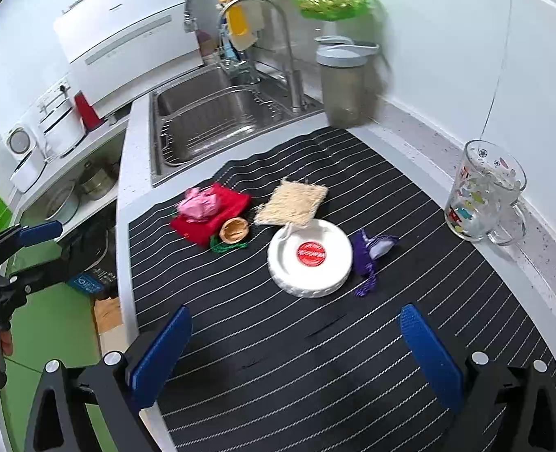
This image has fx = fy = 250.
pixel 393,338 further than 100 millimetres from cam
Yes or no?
yes
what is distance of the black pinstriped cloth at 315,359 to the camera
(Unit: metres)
0.224 metres
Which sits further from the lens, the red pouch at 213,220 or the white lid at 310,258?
the red pouch
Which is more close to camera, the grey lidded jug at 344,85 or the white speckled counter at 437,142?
the white speckled counter
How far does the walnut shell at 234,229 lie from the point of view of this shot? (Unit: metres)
0.328 metres
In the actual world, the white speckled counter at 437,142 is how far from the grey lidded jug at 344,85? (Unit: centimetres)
18.3 centimetres
